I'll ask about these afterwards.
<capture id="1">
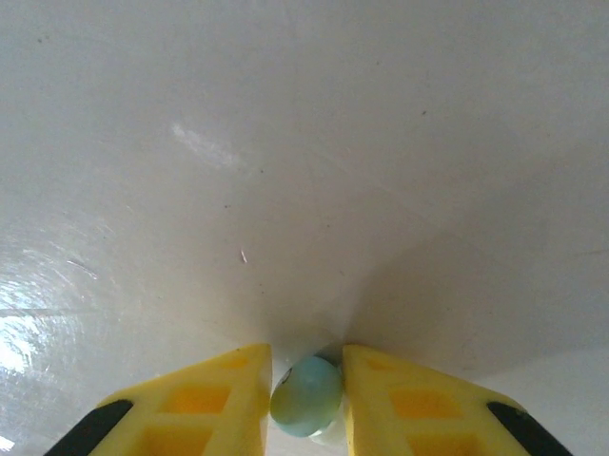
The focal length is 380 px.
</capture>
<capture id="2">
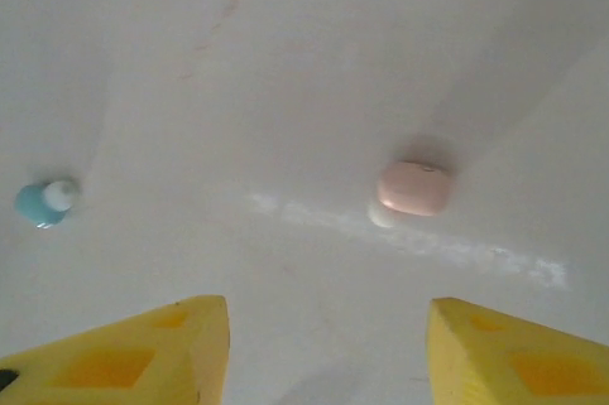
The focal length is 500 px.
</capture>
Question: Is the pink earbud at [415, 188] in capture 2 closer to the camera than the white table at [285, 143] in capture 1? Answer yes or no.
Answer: No

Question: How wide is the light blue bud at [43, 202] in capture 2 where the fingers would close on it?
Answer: 2.5 cm

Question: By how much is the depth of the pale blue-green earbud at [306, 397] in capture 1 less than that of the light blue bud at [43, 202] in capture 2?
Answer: 12.5 cm

